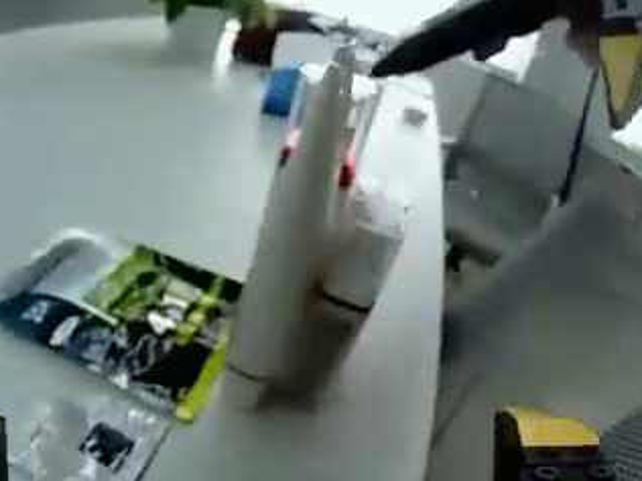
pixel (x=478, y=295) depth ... 33.6cm.
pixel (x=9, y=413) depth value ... 16.0cm.
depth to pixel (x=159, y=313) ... 25.3cm.
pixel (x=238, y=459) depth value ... 19.0cm.
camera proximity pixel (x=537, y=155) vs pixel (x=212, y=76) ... Pixel (x=212, y=76).
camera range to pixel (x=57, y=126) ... 42.8cm.
